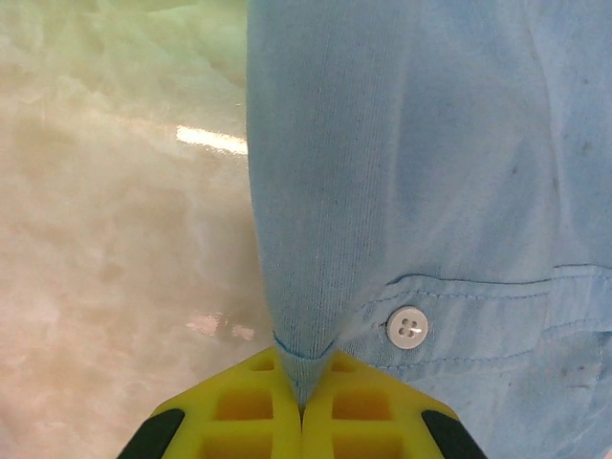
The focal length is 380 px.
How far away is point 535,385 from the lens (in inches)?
8.59

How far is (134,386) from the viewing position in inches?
8.23

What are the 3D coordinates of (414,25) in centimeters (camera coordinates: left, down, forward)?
(-5.2, -9.3, 16.8)

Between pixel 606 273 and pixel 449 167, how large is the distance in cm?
11.7

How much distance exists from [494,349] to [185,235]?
17.8 centimetres

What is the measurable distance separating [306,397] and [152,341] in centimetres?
15.9

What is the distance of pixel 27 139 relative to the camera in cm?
17.8

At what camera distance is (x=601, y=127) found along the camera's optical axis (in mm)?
193

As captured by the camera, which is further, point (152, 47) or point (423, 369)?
point (423, 369)

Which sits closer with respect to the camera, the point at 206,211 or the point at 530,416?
the point at 206,211

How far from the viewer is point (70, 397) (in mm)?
211

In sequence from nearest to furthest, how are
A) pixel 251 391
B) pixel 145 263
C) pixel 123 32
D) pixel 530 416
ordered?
1. pixel 251 391
2. pixel 123 32
3. pixel 145 263
4. pixel 530 416

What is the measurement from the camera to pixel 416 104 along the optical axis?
0.587 ft

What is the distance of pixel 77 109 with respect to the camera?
175mm

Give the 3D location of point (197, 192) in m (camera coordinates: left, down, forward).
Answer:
(0.050, -0.020, 0.185)

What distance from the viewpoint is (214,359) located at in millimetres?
205

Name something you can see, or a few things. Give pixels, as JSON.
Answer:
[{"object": "white button", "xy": [407, 327]}]

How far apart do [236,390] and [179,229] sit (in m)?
0.130
